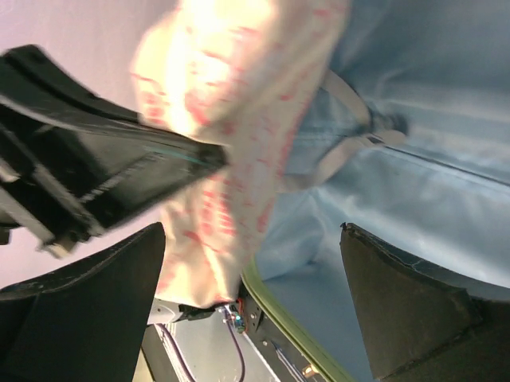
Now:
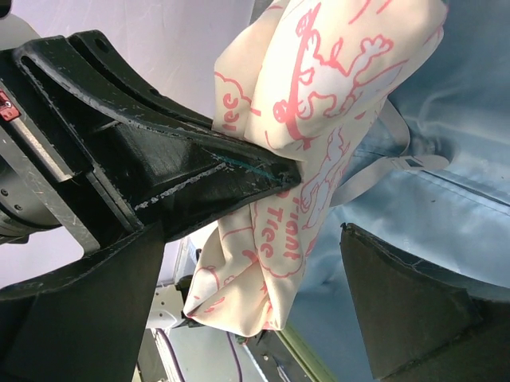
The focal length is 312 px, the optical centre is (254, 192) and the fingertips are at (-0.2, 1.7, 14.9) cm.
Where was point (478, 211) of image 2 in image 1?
[435, 178]
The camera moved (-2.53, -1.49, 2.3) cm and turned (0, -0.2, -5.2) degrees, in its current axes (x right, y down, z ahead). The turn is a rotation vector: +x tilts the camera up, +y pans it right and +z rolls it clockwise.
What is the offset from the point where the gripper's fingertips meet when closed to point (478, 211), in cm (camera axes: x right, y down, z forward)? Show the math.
In image 1: (435, 178)
Lens distortion: small
With the camera's turn undone = (435, 178) rotated by (0, 0.2, 5.2) degrees = (437, 195)
Parallax in x = 437 - 478 = -41 px
Pixels from centre = 437 - 254 = 183 px
Depth = (focal length * move right - pixels from centre * move ahead) / parallax = (312 * (-2.53) - 183 * 2.3) / (-41) = (-789.36 - 420.9) / (-41) = -1210.26 / (-41) = 29.5 cm
Right of the camera ~ 21.4 cm
Down from the camera ~ 1.8 cm
From the fingertips = (right, down, depth) - fingertips = (21.4, 1.8, 29.5) - (-0.2, 1.7, 14.9) = (21.6, 0.1, 14.6) cm
Is that point where the fingertips would close? no
